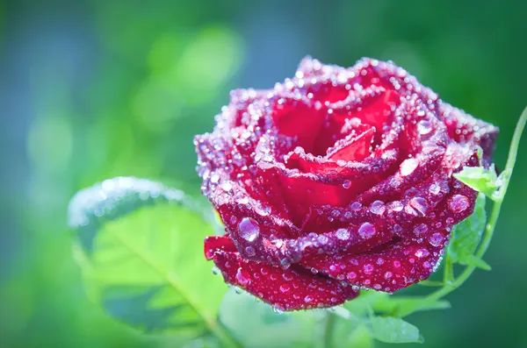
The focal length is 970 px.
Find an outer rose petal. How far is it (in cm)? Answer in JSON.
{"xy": [277, 280], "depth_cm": 22.1}
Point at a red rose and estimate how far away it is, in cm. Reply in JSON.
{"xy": [337, 181], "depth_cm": 22.1}
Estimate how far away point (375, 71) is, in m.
0.252
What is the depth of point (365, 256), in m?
0.218
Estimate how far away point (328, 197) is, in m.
0.225
